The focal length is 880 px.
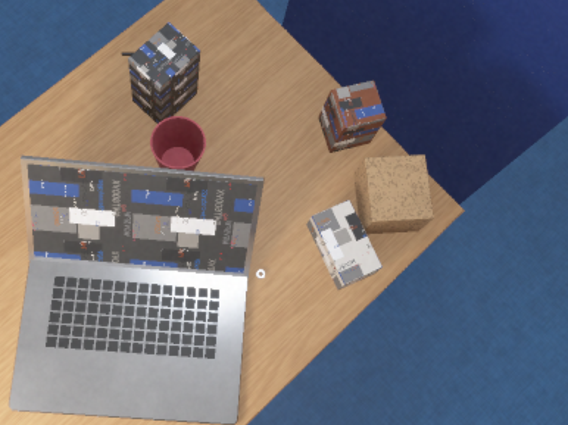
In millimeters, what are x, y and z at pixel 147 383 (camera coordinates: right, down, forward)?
(-212, 265, 1382)

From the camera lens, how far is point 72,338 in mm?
1383

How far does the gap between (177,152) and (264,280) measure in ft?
0.86

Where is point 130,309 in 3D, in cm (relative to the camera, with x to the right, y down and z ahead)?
(-24.4, 15.4, 140.5)

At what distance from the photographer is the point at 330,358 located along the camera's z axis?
231.0 cm

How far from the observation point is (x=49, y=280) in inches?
55.19

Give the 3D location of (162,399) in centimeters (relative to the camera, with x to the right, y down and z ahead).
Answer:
(-18.8, 28.9, 137.9)

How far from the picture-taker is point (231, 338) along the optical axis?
141.5 cm

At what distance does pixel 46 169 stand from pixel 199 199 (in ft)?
0.74

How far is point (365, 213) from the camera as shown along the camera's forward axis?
1.45m

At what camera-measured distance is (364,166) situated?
1.44 m

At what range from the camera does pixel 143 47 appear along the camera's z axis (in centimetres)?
134.0

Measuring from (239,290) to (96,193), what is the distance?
288 mm

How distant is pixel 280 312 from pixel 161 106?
1.265 feet

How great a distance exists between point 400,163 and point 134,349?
0.52 m

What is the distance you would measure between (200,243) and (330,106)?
30.9 cm

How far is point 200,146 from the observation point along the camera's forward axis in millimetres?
1418

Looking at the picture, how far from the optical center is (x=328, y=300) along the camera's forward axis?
1462 mm
